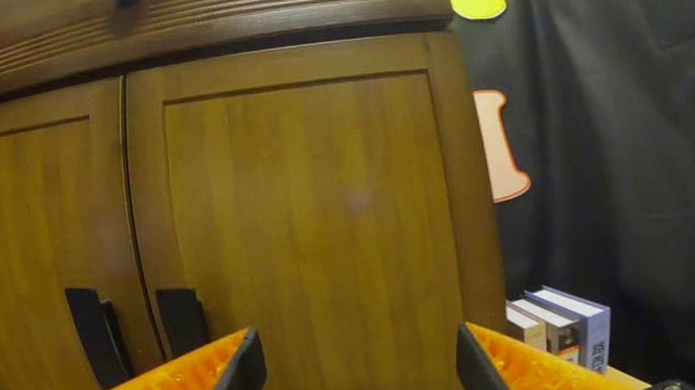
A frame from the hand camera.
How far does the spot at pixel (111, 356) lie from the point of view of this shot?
Somewhere near 0.248 m.
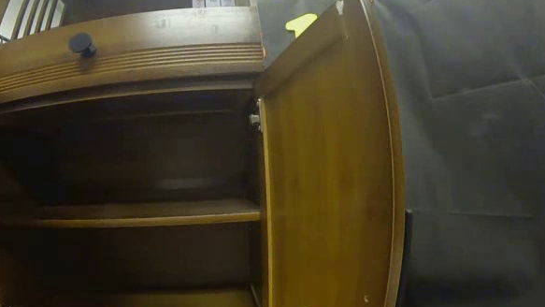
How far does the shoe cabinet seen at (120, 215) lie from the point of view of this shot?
Somewhere near 0.413 m.
